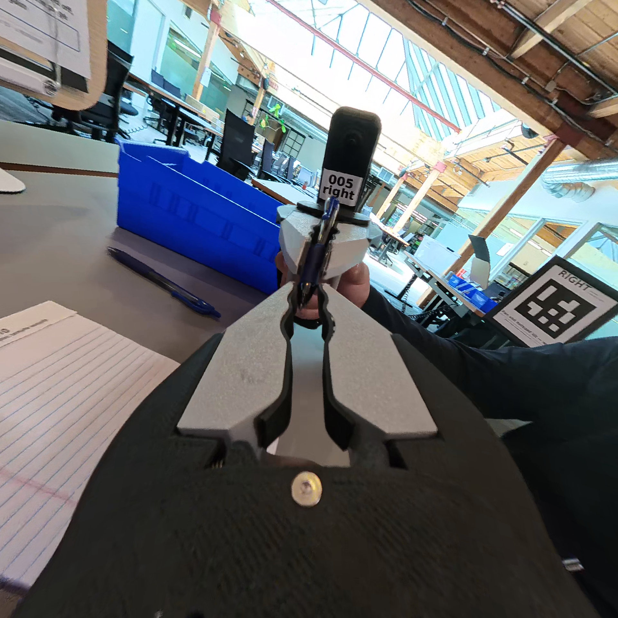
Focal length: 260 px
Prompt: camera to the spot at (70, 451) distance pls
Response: 13.7 cm

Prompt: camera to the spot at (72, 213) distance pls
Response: 31.4 cm

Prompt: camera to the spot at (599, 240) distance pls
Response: 378.3 cm

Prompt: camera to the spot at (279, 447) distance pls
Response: 20.0 cm

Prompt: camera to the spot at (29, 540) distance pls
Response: 10.8 cm

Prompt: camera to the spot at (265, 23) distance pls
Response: 492.5 cm

